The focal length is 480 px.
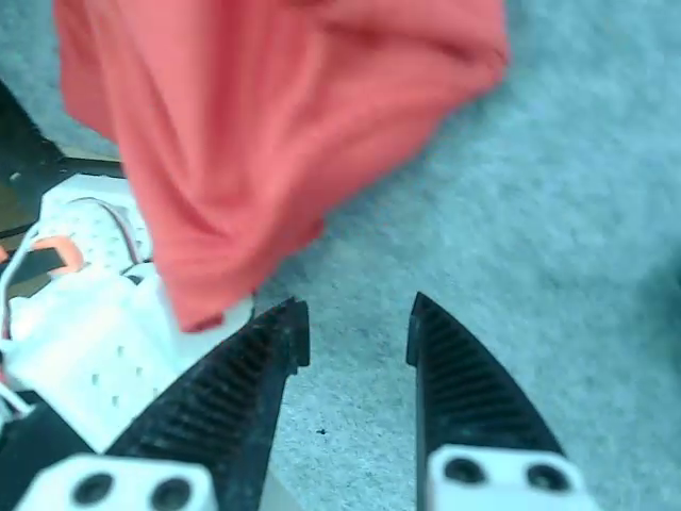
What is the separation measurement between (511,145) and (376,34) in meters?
0.054

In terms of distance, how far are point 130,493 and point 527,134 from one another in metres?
0.140

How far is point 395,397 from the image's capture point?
0.228 m

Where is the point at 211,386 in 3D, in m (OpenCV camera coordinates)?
(-0.025, 0.028, 0.098)

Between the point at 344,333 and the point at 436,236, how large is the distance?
0.066 m

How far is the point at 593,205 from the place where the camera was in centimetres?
15.7

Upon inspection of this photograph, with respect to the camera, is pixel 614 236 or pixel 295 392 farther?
pixel 295 392

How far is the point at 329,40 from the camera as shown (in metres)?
0.142

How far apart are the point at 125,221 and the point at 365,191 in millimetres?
98

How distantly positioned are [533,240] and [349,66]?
0.282ft

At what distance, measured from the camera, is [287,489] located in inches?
11.56

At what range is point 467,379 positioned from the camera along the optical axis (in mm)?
99

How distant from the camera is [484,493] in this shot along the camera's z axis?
2.82 inches

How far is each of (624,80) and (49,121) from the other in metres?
0.208

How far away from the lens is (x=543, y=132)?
0.149 meters

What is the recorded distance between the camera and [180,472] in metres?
0.074

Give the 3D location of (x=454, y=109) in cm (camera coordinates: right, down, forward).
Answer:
(3.7, -4.3, 15.0)

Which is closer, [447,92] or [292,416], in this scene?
[447,92]

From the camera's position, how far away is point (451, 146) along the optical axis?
15.8cm

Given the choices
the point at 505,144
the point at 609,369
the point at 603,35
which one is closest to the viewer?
the point at 603,35

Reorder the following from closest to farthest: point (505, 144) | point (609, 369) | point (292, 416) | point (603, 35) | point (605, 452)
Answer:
point (603, 35) < point (505, 144) < point (609, 369) < point (605, 452) < point (292, 416)

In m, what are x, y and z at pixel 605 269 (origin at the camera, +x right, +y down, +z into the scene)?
(0.094, 0.007, 0.168)
